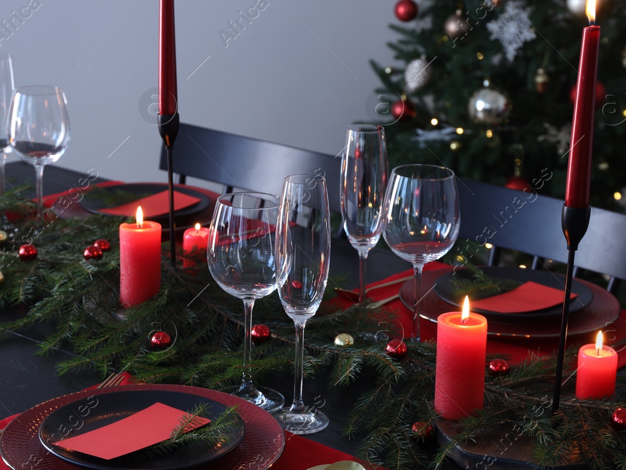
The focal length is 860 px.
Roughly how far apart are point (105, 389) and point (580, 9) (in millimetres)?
2000

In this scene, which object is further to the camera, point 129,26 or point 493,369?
point 129,26

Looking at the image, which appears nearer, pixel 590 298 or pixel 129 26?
pixel 590 298

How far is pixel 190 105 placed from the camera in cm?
354

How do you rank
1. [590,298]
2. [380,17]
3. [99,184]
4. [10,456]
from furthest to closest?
1. [380,17]
2. [99,184]
3. [590,298]
4. [10,456]

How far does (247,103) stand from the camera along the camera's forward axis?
345cm

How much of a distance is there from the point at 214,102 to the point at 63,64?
667 millimetres

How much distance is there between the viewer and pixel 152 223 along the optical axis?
3.52 ft

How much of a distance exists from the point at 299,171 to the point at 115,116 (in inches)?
79.9

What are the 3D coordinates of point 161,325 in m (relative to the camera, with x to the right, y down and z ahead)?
(-0.18, 0.11, 1.01)

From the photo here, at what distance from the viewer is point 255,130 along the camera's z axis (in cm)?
347

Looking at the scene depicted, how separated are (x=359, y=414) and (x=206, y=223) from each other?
0.69m

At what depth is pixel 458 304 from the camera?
43.9 inches

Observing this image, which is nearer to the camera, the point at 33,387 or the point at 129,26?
the point at 33,387

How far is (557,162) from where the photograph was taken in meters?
2.57

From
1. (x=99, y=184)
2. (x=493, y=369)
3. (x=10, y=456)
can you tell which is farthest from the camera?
(x=99, y=184)

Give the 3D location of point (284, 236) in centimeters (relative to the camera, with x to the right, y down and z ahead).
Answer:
(-3, 0, 79)

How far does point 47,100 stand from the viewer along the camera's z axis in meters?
1.40

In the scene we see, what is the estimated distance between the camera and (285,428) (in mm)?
821

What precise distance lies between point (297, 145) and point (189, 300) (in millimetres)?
2410

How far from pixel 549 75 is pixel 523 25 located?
0.17m

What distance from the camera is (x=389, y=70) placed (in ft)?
9.19

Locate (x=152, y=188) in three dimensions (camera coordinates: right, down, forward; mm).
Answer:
(-311, -89, 1647)
